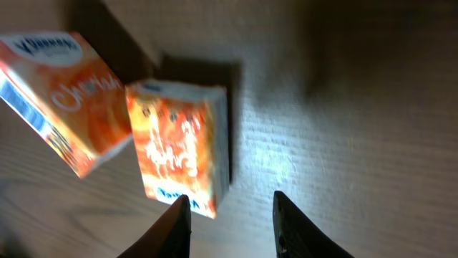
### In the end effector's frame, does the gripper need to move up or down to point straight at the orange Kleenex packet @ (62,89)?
Shift up.

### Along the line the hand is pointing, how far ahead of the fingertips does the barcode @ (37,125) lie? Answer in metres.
Around 0.030 m forward.

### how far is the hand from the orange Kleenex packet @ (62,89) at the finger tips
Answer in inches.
3.9 in.

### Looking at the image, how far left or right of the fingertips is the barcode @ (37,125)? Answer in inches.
From here, 3.6 in left.

